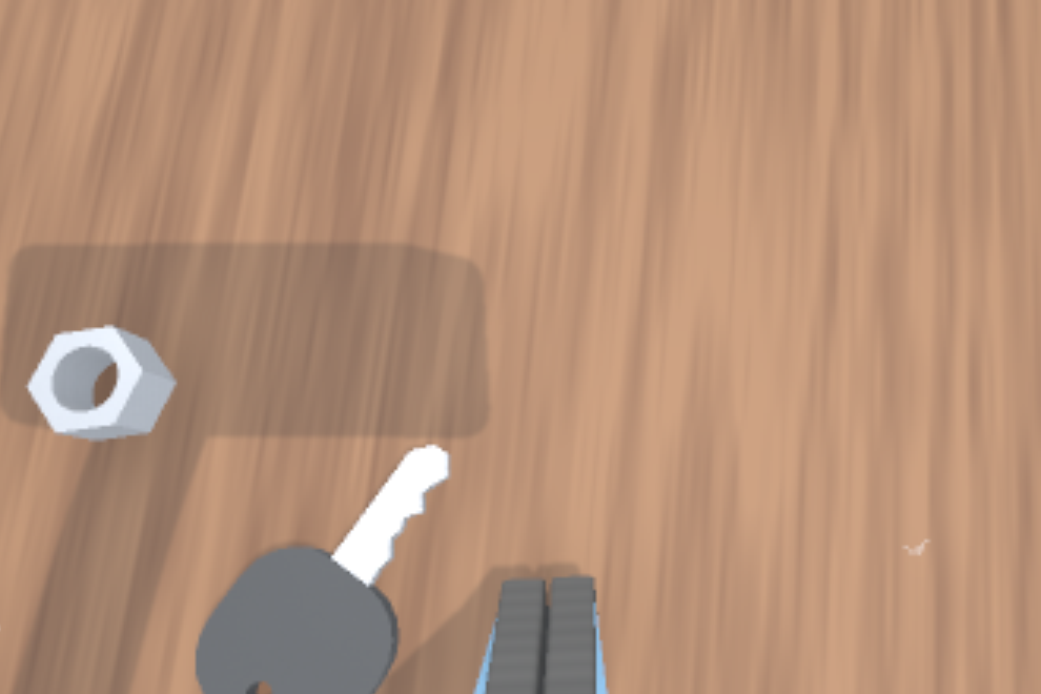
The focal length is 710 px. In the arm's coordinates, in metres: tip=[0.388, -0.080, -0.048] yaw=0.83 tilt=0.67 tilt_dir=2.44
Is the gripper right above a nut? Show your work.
Nut: pixel (80, 373)
Spot straight below the gripper: (553, 599)
Offset right in the image ~ -0.077 m
Offset up in the image ~ 0.040 m
Image right, in the arm's axes = (cos(yaw), sin(yaw)) = (cos(0.83), sin(0.83)) = (0.675, 0.738)
Image up, in the arm's axes = (-sin(yaw), cos(yaw)) = (-0.738, 0.675)
Move = offset right * image right + offset up * image up = -0.077 * (0.675, 0.738) + 0.040 * (-0.738, 0.675) = (-0.081, -0.030) m
New position = tip + move = (0.388, -0.080) + (-0.081, -0.030) = (0.307, -0.110) m
Distance to move = sqrt((-0.081)**2 + (-0.030)**2) = 0.086 m
Lined up (within 0.02 m)? 0.086 >= 0.02, so no
